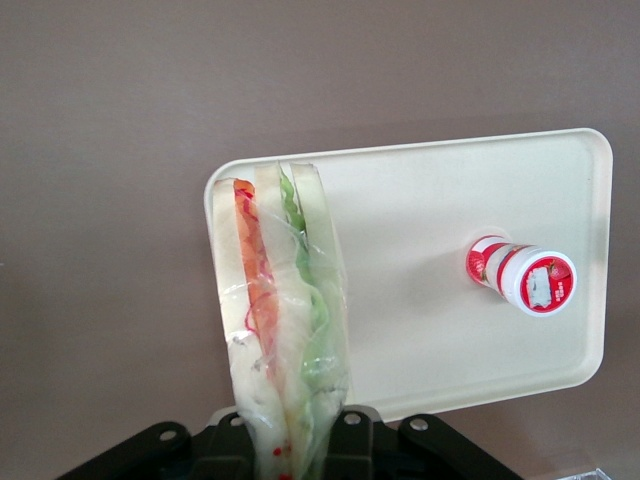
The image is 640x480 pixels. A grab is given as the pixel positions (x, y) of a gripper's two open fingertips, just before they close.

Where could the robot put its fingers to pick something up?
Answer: [[503, 314], [540, 234]]

